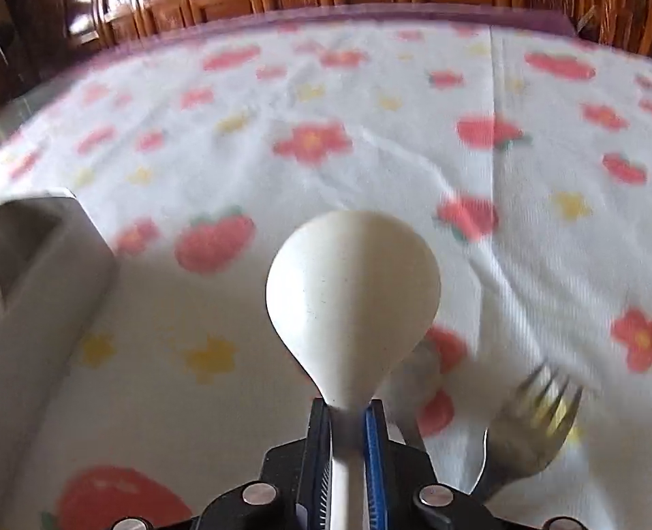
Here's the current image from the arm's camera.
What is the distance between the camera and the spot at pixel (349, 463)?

I'd estimate 0.103 m.

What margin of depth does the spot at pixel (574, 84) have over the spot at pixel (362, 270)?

About 0.211 m.

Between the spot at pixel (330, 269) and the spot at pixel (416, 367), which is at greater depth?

The spot at pixel (416, 367) sits farther back.

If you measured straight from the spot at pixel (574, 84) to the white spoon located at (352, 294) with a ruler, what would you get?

Estimated: 0.360 m.

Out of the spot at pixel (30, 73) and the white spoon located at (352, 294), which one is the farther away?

The spot at pixel (30, 73) sits farther back.

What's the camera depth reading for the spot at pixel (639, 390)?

About 0.134 m from the camera.

